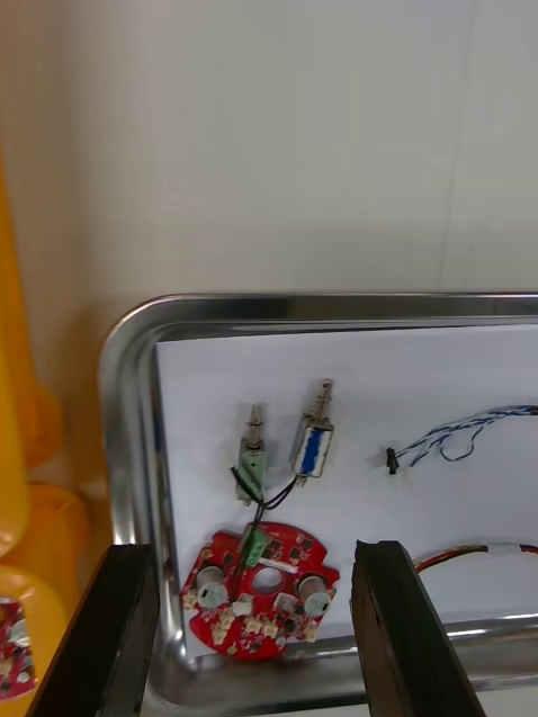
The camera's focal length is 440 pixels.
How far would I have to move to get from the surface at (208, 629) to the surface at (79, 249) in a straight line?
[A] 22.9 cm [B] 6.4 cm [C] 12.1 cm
A
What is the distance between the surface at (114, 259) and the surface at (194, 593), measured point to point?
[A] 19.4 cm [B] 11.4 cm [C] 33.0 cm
A
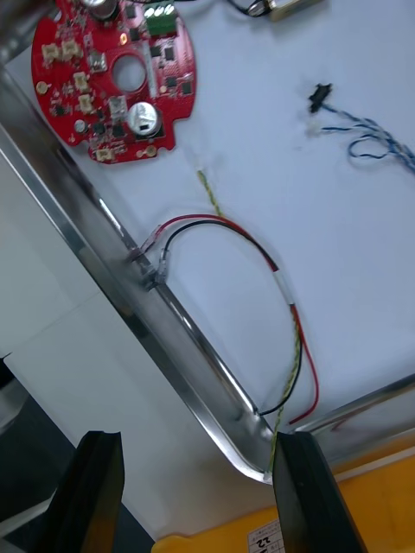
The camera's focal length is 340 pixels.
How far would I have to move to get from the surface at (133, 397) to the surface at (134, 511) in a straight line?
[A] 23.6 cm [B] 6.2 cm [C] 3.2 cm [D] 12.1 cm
D
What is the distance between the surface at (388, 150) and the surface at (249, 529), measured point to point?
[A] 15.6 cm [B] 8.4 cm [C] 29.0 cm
C
